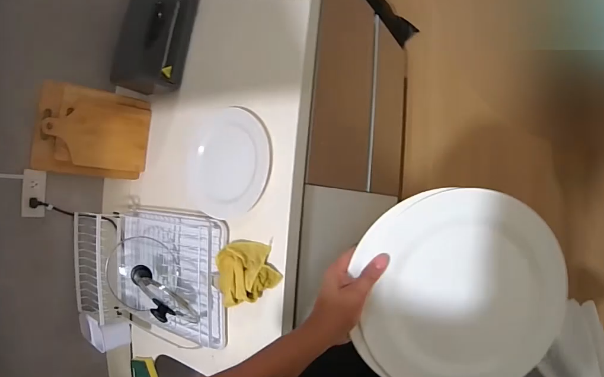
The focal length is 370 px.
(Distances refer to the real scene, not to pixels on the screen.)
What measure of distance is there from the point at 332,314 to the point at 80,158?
0.793 metres

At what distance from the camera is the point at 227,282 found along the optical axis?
727mm

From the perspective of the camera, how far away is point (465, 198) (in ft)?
1.238

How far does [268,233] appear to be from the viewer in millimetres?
736

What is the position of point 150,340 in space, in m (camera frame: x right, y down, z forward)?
(-0.449, 0.444, 0.944)

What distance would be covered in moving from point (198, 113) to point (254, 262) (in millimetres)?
399

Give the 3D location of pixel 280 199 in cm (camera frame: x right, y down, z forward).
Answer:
(-4.4, 2.2, 72.9)

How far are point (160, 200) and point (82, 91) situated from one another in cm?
36.6

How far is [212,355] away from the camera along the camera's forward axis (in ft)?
2.681

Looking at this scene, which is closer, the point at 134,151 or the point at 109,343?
the point at 109,343

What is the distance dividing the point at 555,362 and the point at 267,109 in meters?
0.806

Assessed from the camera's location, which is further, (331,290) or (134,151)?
(134,151)

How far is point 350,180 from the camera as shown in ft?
3.313

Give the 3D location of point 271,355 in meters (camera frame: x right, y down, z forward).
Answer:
(-0.034, 0.179, 0.361)

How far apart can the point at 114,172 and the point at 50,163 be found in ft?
0.627

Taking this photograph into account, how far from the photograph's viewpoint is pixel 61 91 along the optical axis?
30.33 inches

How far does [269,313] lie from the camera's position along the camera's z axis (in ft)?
2.389

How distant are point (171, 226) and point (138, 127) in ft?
0.980

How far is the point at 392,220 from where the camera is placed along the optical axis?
397 mm

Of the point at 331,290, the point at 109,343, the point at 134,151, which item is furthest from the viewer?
the point at 134,151

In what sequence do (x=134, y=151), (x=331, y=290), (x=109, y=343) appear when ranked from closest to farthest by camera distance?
(x=331, y=290) → (x=109, y=343) → (x=134, y=151)

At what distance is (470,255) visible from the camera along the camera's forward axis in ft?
1.197
